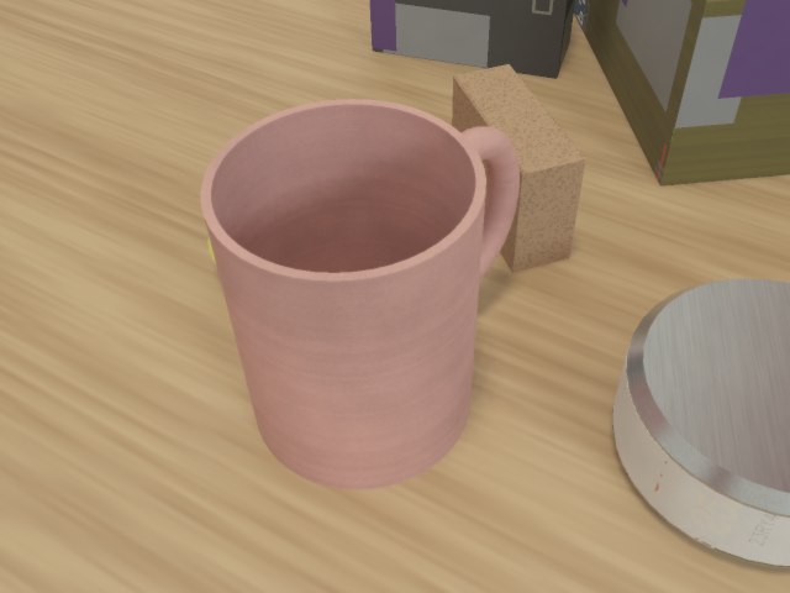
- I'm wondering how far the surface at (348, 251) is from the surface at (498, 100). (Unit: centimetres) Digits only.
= 8.5
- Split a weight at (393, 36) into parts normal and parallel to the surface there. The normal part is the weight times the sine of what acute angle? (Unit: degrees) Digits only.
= 0
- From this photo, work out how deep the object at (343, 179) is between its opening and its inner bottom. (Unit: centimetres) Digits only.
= 8.7
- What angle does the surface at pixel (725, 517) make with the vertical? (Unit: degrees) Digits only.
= 0
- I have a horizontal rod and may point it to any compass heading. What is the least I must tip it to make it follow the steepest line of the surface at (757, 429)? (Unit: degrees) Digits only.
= 0
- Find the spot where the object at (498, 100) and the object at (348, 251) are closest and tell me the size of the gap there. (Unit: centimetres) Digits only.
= 0.7
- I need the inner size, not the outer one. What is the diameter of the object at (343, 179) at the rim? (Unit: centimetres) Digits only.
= 6.7
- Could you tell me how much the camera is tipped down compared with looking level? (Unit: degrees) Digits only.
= 46
